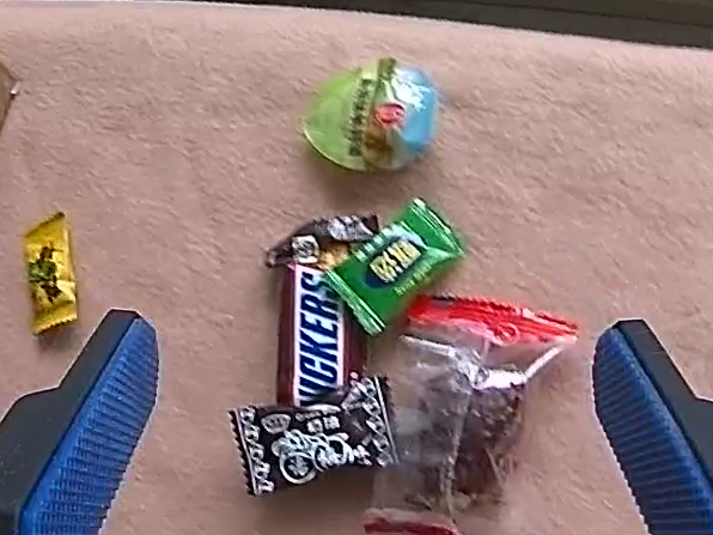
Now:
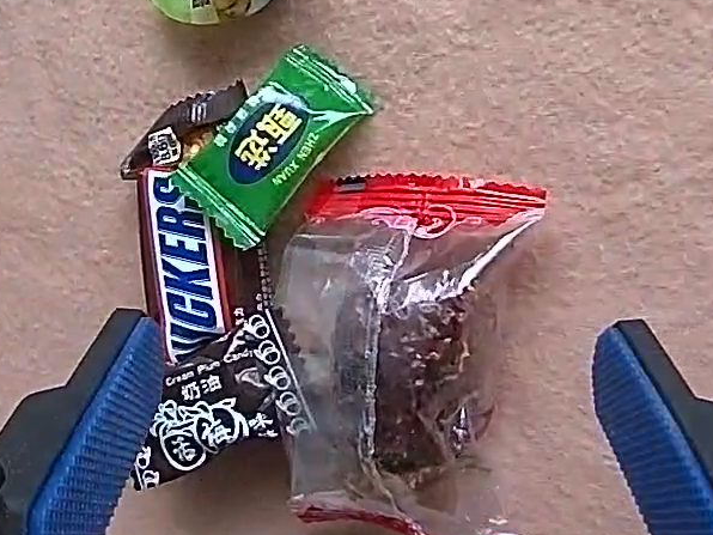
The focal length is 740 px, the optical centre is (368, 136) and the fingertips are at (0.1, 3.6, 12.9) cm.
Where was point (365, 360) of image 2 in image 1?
[456, 415]
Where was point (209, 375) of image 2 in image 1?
[330, 416]
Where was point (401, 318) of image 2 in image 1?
[484, 391]
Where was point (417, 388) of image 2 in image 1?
[488, 436]
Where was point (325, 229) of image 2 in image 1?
[425, 327]
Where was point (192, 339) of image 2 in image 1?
[315, 390]
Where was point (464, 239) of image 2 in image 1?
[526, 349]
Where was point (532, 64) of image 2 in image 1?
[577, 241]
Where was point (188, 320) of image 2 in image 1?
[314, 376]
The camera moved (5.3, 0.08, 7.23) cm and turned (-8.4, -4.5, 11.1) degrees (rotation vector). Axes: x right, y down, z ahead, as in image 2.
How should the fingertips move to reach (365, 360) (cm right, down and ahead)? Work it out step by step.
Match in image 1: (456, 415)
Lens distortion: significant, but it mostly cancels in the depth
With the camera's turn undone = (456, 415) rotated by (8.4, 4.5, -11.1) degrees = (551, 274)
Parallax in x = 551 - 365 = 186 px
Pixels from centre = 551 - 368 = 183 px
Depth = (focal length * move right - pixels from centre * move ahead) / parallax = (740 * 5.3 - 183 * 7.23) / 186 = (3922 - 1323.09) / 186 = 2598.91 / 186 = 14.0 cm
Right of the camera ~ -0.1 cm
Down from the camera ~ 4.4 cm
Offset = (right, down, depth) - fingertips = (-0.1, 4.4, 14.0) - (0.1, 3.6, 12.9) = (-0.2, 0.8, 1.1) cm
Between the fingers? maybe
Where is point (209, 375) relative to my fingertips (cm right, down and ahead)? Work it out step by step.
Match in image 1: (330, 416)
Lens distortion: significant, but it mostly cancels in the depth
With the camera's turn undone = (330, 416) rotated by (8.4, 4.5, -11.1) degrees = (430, 295)
Parallax in x = 430 - 209 = 221 px
Pixels from centre = 430 - 368 = 62 px
Depth = (focal length * move right - pixels from centre * move ahead) / parallax = (740 * 5.3 - 62 * 7.23) / 221 = (3922 - 448.26) / 221 = 3473.74 / 221 = 15.7 cm
Right of the camera ~ -3.5 cm
Down from the camera ~ 5.3 cm
Offset = (right, down, depth) - fingertips = (-3.5, 5.3, 15.7) - (0.1, 3.6, 12.9) = (-3.6, 1.7, 2.8) cm
Between the fingers? no
